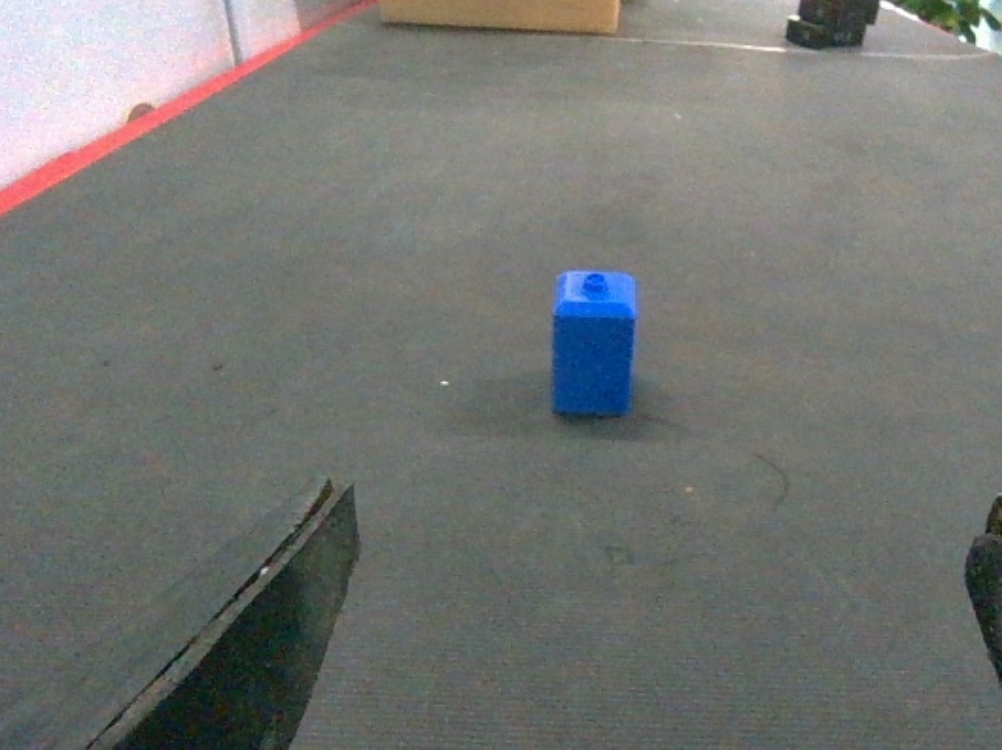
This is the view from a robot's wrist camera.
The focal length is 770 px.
Side to side, the width of the blue block at [596, 301] is about forty-four millimetres.
The estimate for the length of the blue block at [596, 301] is eighty-three millimetres.
